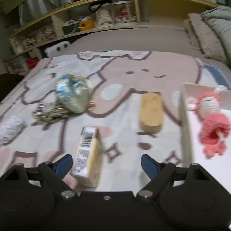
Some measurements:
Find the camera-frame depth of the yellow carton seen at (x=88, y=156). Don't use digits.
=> one hundred fifty-four millimetres
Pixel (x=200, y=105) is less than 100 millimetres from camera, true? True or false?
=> false
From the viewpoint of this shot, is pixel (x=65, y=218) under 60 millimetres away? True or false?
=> true
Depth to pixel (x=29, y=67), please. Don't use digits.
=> one thousand two hundred eighty-five millimetres
